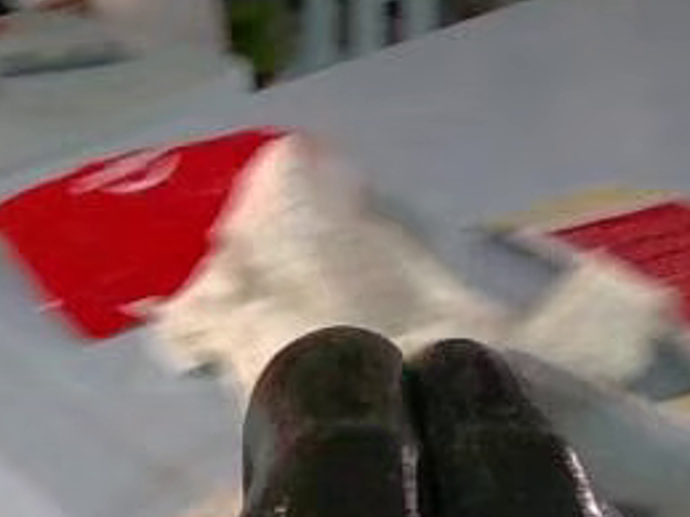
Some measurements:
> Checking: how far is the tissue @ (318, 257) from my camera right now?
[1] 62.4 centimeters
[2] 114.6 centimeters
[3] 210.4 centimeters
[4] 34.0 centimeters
4
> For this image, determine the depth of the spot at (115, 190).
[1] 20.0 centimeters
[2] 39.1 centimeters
2
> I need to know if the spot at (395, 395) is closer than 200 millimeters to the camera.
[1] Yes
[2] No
1
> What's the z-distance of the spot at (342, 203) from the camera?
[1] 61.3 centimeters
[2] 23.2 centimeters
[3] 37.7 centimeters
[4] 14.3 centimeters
3
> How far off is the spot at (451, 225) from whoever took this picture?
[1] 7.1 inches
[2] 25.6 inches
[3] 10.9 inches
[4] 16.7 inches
4
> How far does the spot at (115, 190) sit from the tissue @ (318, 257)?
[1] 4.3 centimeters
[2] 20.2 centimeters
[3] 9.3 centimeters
3
